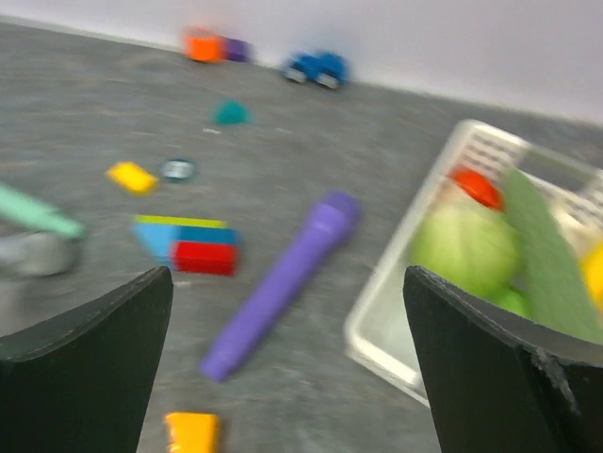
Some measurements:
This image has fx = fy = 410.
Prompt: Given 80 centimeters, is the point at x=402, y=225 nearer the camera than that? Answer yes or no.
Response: Yes.

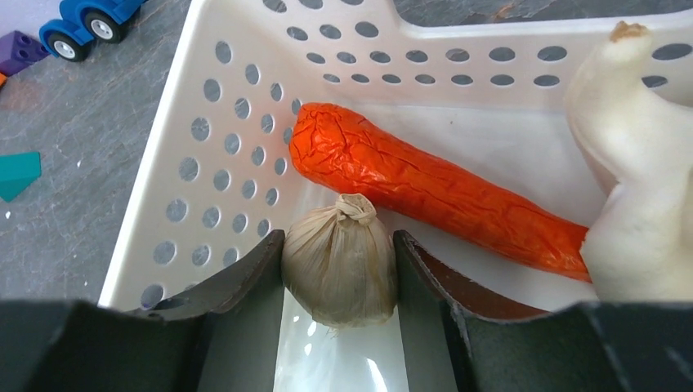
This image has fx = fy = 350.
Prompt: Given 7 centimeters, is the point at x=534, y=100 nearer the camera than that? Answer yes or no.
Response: No.

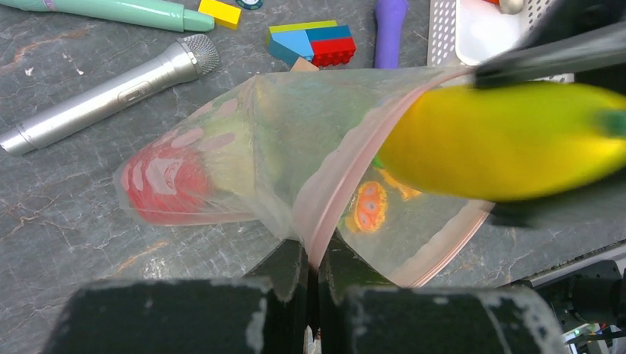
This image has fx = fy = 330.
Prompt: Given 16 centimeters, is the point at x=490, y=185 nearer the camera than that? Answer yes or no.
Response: Yes.

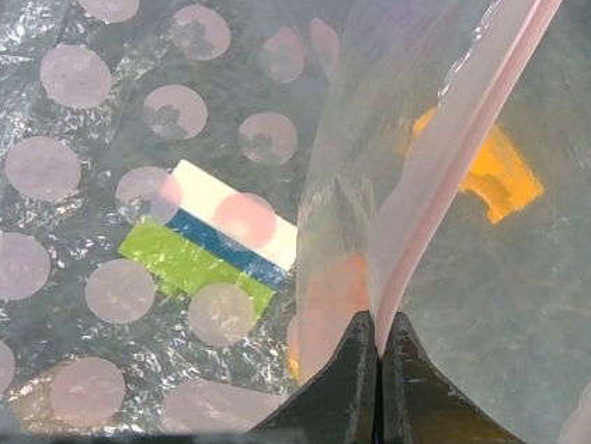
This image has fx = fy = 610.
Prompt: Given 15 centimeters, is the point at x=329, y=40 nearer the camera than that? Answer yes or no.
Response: No.

